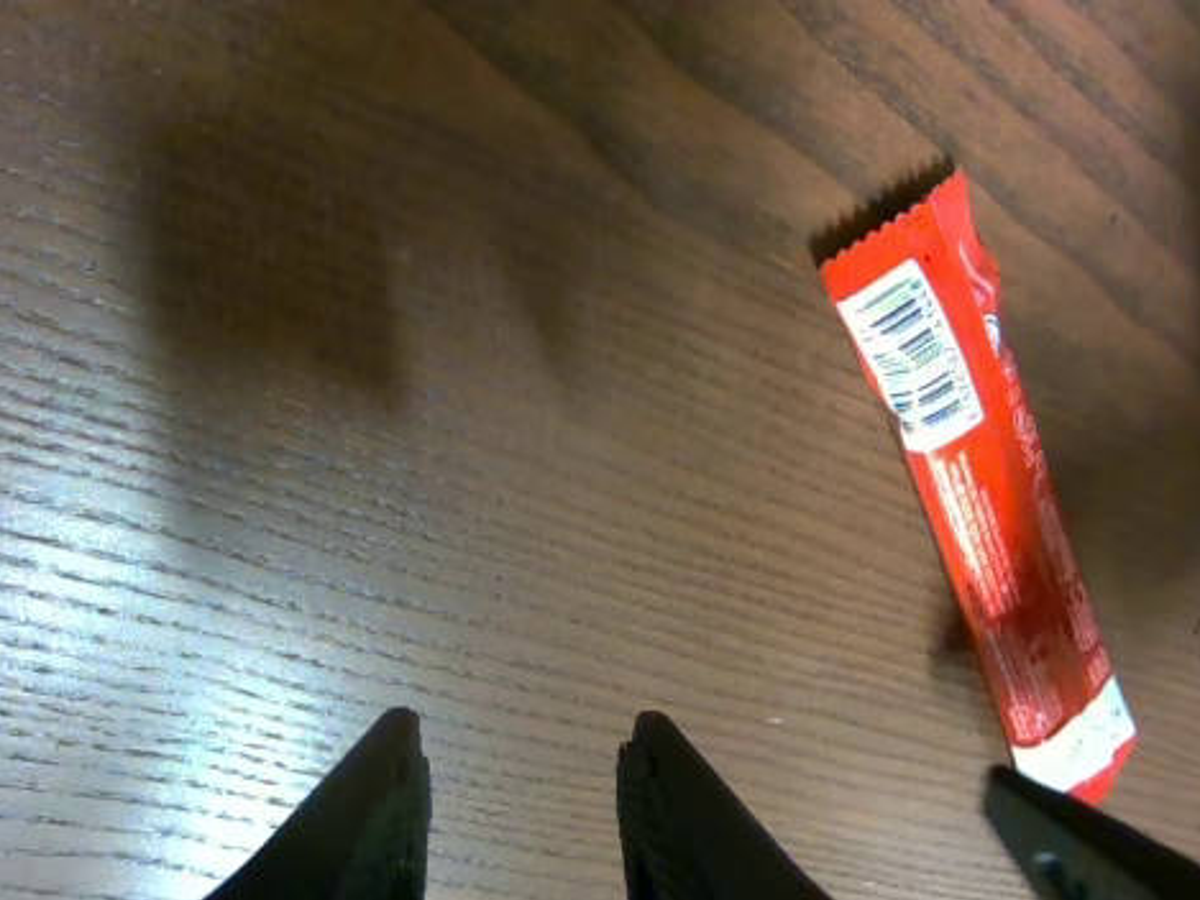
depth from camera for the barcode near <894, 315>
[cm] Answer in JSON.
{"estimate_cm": 14.7}

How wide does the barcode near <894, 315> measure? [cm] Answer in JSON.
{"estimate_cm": 1.6}

